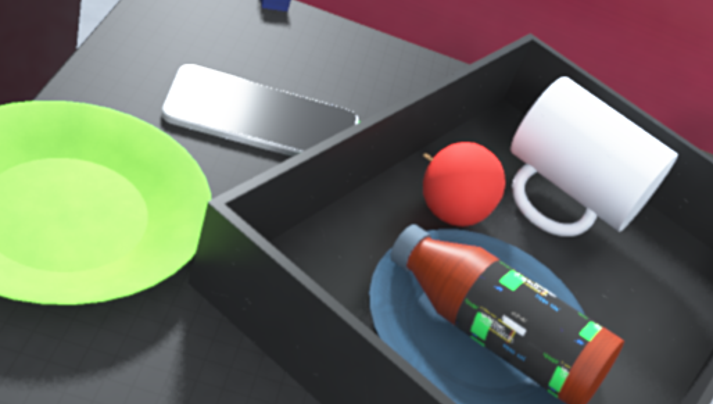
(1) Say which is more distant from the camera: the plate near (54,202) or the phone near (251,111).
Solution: phone
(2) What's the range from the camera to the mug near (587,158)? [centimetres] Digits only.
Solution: 66
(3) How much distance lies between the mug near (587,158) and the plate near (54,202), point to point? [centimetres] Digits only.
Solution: 38
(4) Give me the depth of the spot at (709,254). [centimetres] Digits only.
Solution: 75
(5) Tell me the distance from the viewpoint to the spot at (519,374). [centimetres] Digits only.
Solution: 59
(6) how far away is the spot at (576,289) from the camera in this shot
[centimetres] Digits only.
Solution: 67
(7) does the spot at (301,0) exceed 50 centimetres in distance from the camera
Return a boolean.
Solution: True
